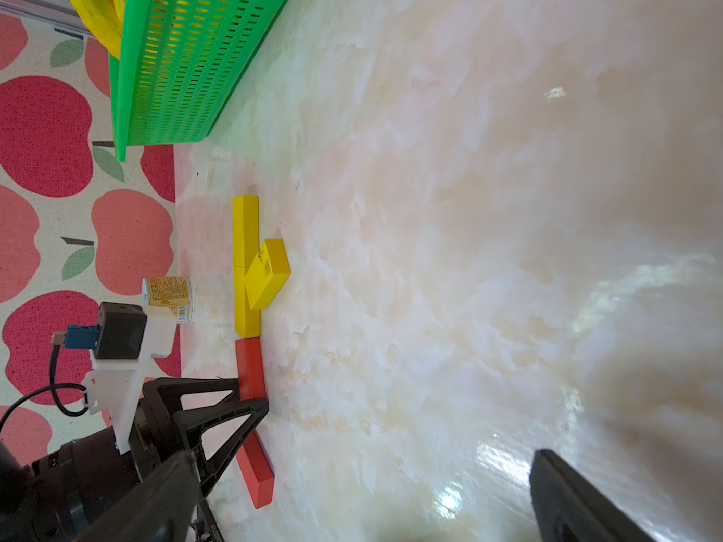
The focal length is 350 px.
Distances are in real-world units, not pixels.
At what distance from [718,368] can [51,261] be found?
82.3 centimetres

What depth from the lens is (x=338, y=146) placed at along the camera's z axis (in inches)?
8.31

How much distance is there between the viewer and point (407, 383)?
0.169 m

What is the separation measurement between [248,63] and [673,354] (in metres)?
0.359

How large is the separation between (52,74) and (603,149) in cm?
83.2

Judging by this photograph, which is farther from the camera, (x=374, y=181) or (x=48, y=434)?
(x=48, y=434)

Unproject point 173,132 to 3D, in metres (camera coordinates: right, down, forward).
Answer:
(-0.217, -0.148, 0.401)

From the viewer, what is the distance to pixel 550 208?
0.377 feet

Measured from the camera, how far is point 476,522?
0.140 m

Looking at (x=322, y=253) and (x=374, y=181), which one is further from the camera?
(x=322, y=253)

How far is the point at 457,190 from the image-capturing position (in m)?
0.143

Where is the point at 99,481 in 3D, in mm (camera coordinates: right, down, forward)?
(-170, 128, 222)

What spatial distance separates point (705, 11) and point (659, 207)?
0.043 meters

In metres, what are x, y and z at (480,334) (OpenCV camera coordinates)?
(0.046, 0.023, 0.136)

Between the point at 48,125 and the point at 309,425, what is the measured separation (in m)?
0.699

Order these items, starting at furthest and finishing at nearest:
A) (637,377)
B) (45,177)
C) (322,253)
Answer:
1. (45,177)
2. (322,253)
3. (637,377)

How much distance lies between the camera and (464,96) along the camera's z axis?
0.460 feet

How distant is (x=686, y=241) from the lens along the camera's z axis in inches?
3.51

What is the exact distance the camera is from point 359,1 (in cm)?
19.1

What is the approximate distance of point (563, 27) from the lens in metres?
0.111

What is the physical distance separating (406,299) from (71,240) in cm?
71.5

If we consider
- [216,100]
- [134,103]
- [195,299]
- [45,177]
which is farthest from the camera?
[45,177]

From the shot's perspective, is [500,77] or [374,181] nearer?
[500,77]
